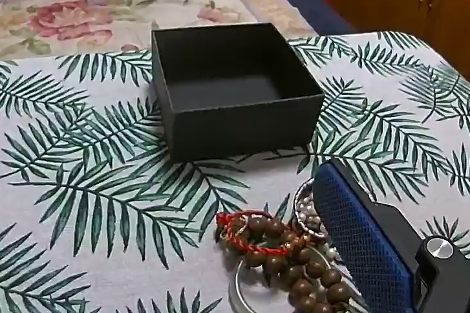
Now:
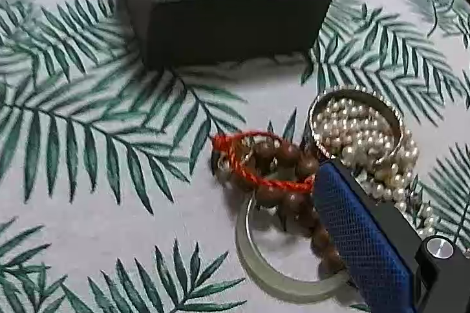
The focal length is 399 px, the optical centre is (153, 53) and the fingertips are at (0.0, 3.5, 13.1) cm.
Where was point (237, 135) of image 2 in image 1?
[237, 213]
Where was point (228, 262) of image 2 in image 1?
[221, 306]
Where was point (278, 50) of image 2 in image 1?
[281, 145]
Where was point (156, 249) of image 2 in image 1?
[167, 293]
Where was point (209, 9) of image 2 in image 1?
[220, 117]
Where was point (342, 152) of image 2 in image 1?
[320, 227]
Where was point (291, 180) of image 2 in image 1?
[276, 247]
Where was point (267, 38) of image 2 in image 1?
[269, 137]
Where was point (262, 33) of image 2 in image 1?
[265, 133]
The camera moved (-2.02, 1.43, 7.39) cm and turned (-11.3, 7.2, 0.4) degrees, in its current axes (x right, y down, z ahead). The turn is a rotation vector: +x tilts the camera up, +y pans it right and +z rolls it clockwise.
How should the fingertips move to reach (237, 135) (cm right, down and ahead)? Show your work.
Same point in image 1: (237, 213)
Lens distortion: too large to triangulate
Estimated depth ≈ 21.7 cm
Right of the camera ≈ 4.7 cm
Down from the camera ≈ 4.6 cm
From the fingertips = (right, down, depth) − fingertips = (4.7, 4.6, 21.7) − (0.0, 3.5, 13.1) = (4.7, 1.1, 8.6) cm
Between the fingers? no
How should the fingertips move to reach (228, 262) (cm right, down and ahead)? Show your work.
Same point in image 1: (221, 306)
Lens distortion: too large to triangulate
Estimated depth ≈ 16.7 cm
Right of the camera ≈ 3.5 cm
Down from the camera ≈ 9.9 cm
From the fingertips = (right, down, depth) − fingertips = (3.5, 9.9, 16.7) − (0.0, 3.5, 13.1) = (3.5, 6.4, 3.6) cm
Between the fingers? no
